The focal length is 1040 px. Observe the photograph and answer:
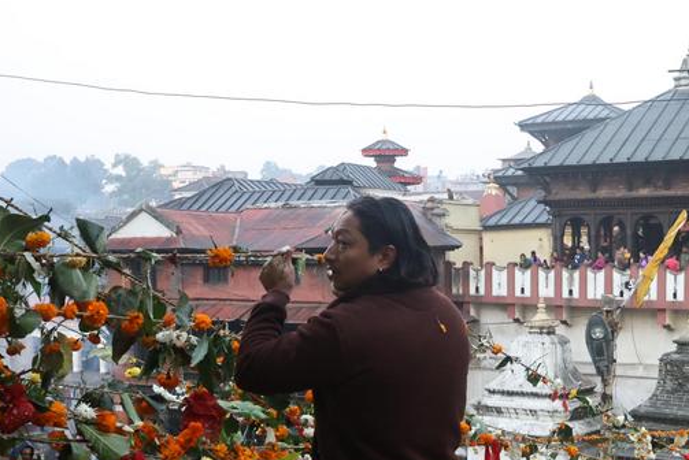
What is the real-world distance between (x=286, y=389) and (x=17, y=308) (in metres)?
0.86

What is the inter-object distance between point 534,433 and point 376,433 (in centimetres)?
1178

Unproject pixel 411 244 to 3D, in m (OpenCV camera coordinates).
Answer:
(0.20, 0.05, 3.12)

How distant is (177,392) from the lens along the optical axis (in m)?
3.49

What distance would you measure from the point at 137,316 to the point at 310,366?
0.68 m

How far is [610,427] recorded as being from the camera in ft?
21.1

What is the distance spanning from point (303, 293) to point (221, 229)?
5.66 meters

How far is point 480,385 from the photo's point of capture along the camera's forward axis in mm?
22262

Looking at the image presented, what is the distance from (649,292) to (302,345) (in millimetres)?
20419

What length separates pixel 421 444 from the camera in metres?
2.99

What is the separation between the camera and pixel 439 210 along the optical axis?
105 ft

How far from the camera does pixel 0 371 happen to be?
3.06 metres

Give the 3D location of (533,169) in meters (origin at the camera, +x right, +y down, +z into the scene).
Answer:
(4.70, -1.49, 25.77)

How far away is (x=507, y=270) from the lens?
24.6 meters

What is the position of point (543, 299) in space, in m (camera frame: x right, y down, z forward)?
(4.55, 1.58, 23.45)

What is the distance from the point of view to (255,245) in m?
24.8

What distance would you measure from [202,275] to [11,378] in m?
21.3

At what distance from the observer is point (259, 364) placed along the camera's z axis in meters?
2.88
